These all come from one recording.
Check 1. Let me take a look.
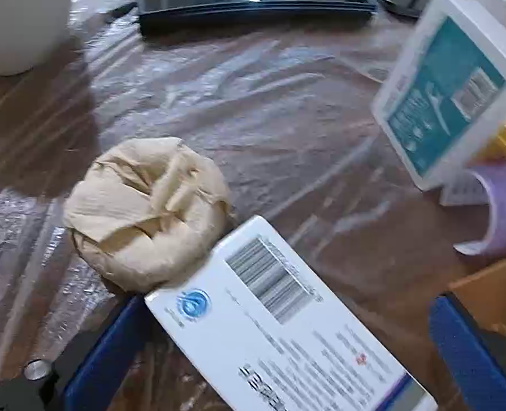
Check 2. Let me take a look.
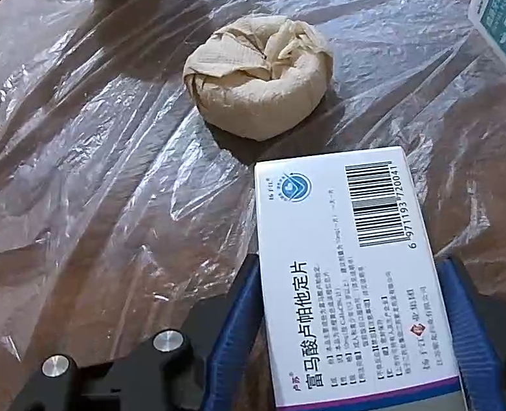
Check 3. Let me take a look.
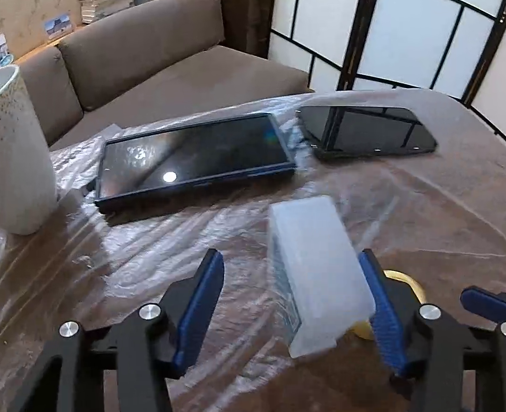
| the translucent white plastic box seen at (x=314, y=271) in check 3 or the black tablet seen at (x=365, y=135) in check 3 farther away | black tablet |
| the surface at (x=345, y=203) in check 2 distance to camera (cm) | 11.4 |
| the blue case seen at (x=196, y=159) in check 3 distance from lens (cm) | 21.3 |
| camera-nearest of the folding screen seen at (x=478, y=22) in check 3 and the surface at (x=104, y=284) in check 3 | surface at (x=104, y=284) in check 3 |
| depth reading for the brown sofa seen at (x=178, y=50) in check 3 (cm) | 128.4 |
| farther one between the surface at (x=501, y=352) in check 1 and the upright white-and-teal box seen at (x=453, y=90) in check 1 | upright white-and-teal box seen at (x=453, y=90) in check 1 |
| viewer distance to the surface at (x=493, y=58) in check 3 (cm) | 91.3 |
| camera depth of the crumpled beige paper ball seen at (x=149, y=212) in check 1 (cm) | 11.2 |
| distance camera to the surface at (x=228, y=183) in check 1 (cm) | 14.5 |
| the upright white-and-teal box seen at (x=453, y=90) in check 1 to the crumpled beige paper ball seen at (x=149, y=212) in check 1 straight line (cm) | 11.9 |
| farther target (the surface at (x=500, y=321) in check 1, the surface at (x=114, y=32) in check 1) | surface at (x=114, y=32) in check 1 |
